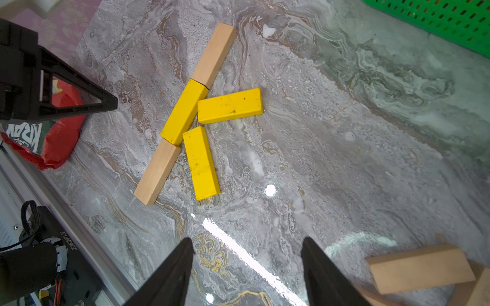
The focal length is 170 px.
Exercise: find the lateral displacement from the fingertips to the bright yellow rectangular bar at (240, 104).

0.3 inches left

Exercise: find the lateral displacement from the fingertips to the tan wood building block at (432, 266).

6.6 inches right

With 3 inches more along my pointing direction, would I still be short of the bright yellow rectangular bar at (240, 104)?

Yes

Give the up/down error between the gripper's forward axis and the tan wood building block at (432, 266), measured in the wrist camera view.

2.7 inches down

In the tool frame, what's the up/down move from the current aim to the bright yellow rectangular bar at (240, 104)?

1.4 inches up

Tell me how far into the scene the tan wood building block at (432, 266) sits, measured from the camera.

6.0 inches

